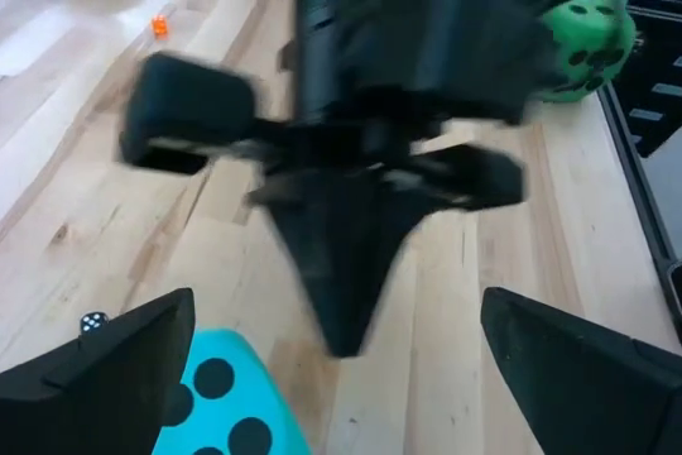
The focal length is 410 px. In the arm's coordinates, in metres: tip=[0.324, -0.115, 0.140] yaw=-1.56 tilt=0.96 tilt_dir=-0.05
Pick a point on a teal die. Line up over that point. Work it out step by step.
Teal die: at (229, 416)
Spot straight below the gripper: (298, 416)
Error right in the image ≈ -0.033 m
Error up in the image ≈ -0.016 m
Image right, in the arm's axes = (cos(yaw), sin(yaw)) = (cos(-1.56), sin(-1.56)) = (0.011, -1.000)
Image up, in the arm's axes = (-sin(yaw), cos(yaw)) = (1.000, 0.011)
Move = error right × image right + error up × image up = -0.033 × (0.011, -1.000) + (-0.016) × (1.000, 0.011) = (-0.016, 0.033) m
Target = tip + move = (0.324, -0.115) + (-0.016, 0.033) = (0.308, -0.082) m
Length of the move = √((-0.016)² + 0.033²) = 0.037 m
Lined up already (within 0.02 m)? 0.037 ≥ 0.02, so no
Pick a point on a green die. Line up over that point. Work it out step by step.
Green die: at (582, 20)
Spot straight below the gripper: (298, 416)
Error right in the image ≈ 0.259 m
Error up in the image ≈ 0.335 m
Image right, in the arm's axes = (cos(yaw), sin(yaw)) = (cos(-1.56), sin(-1.56)) = (0.011, -1.000)
Image up, in the arm's axes = (-sin(yaw), cos(yaw)) = (1.000, 0.011)
Move = error right × image right + error up × image up = 0.259 × (0.011, -1.000) + 0.335 × (1.000, 0.011) = (0.338, -0.255) m
Target = tip + move = (0.324, -0.115) + (0.338, -0.255) = (0.662, -0.370) m
Length of the move = √(0.338² + (-0.255)²) = 0.423 m
Lined up already (within 0.02 m)? 0.423 ≥ 0.02, so no
